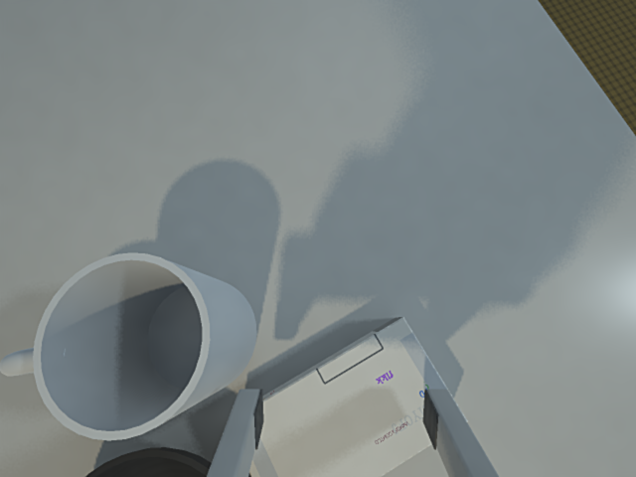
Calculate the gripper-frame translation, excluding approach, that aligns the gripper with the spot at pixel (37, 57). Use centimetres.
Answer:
The alignment correction needed for the spot at pixel (37, 57) in the gripper frame is 23.0 cm to the left and 19.2 cm up.
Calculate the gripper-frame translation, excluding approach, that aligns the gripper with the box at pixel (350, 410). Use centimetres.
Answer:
The alignment correction needed for the box in the gripper frame is 0.5 cm to the right and 1.3 cm down.
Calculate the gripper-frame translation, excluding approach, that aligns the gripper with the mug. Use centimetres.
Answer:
The alignment correction needed for the mug in the gripper frame is 11.5 cm to the left and 0.8 cm up.
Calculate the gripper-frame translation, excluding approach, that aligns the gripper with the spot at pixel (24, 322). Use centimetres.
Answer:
The alignment correction needed for the spot at pixel (24, 322) in the gripper frame is 19.8 cm to the left and 1.1 cm up.
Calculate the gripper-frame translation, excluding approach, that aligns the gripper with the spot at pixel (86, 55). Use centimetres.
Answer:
The alignment correction needed for the spot at pixel (86, 55) in the gripper frame is 19.0 cm to the left and 19.3 cm up.
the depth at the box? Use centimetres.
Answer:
In this image, the depth of the box is roughly 17.3 cm.
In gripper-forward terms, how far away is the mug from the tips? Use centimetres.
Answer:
To be level with the mug, the gripper must still advance 4.1 cm.
